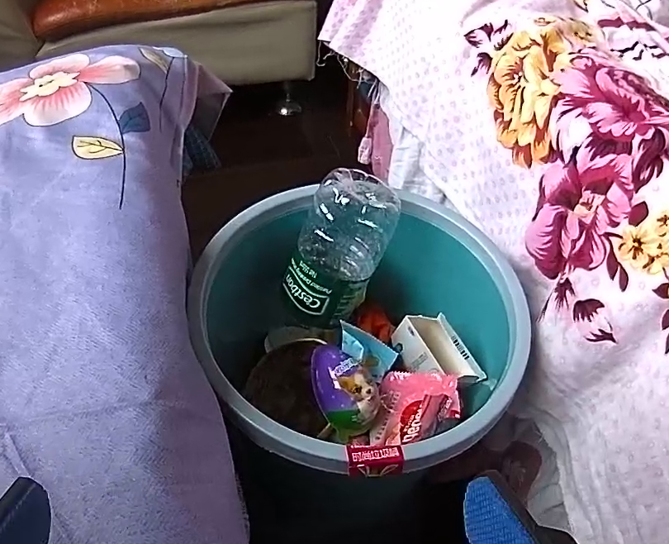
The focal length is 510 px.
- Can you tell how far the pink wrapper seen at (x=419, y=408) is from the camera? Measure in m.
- 0.367 m
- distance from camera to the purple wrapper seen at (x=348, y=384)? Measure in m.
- 0.350 m
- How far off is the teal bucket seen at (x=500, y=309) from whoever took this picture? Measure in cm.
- 36.0 cm
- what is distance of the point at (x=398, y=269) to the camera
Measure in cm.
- 44.5 cm
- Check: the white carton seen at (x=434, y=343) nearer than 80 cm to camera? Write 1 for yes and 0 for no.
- 1
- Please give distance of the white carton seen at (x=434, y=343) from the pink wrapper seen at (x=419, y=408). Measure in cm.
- 5.2 cm
